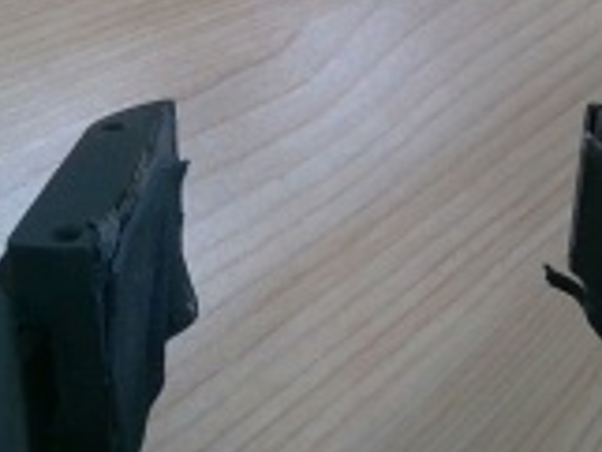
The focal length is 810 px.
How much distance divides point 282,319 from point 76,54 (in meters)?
0.074

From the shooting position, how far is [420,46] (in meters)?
0.214

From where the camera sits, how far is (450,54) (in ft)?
0.712

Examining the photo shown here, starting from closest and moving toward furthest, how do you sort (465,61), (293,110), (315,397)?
(315,397)
(293,110)
(465,61)

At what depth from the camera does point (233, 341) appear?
0.169 m

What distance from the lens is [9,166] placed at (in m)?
0.165

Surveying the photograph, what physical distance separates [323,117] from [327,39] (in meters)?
0.023

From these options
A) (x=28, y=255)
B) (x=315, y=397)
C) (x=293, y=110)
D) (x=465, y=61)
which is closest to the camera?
(x=28, y=255)

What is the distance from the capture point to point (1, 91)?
0.555ft

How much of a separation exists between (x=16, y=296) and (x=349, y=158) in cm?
12.9

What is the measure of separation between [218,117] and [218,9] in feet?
0.098

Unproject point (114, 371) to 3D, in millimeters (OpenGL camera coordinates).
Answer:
(-17, -13, -77)

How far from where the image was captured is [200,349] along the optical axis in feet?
0.546

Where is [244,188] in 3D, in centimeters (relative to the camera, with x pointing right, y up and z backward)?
(-1.3, 0.9, -18.2)

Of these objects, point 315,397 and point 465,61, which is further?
point 465,61

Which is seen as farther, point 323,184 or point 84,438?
point 323,184

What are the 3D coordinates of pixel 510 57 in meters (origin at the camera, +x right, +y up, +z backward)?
(0.059, 0.047, -0.225)

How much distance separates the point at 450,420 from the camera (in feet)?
0.593

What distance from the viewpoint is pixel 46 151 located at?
0.552 ft

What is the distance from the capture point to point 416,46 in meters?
0.214

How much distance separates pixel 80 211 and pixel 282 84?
12.3 cm

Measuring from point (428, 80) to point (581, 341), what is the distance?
7.6cm

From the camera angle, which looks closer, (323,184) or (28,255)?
(28,255)
